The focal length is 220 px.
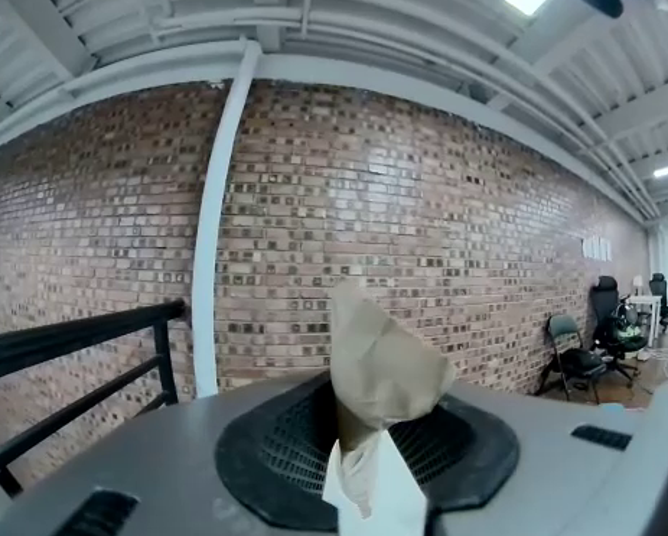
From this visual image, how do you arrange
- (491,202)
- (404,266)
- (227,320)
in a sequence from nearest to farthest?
(227,320), (404,266), (491,202)

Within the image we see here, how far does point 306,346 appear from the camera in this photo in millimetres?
1086

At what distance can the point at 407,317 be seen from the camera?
3.833 feet

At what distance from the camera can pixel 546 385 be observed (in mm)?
1278

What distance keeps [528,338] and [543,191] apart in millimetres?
1334

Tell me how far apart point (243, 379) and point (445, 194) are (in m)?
1.59

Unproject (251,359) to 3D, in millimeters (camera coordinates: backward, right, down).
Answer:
(-1043, -423, 460)

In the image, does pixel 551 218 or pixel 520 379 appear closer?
pixel 520 379

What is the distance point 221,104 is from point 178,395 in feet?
5.49

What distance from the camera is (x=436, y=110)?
1.27 metres

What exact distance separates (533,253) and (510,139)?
102.0 cm

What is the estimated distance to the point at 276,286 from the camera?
3.534 feet

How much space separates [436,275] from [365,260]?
17.67 inches

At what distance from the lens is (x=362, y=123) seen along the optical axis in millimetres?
1186

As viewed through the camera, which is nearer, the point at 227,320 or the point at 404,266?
the point at 227,320

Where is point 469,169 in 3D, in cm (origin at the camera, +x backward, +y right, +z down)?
(-128.0, 94.1, -69.8)

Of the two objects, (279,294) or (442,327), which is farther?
(442,327)

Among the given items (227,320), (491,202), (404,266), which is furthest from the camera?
(491,202)

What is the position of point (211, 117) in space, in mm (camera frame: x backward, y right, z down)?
(-1064, -743, -876)

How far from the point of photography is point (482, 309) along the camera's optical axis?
4.079ft

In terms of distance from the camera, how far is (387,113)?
3.980 ft

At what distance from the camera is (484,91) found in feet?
4.30

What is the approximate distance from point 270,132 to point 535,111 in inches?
84.33
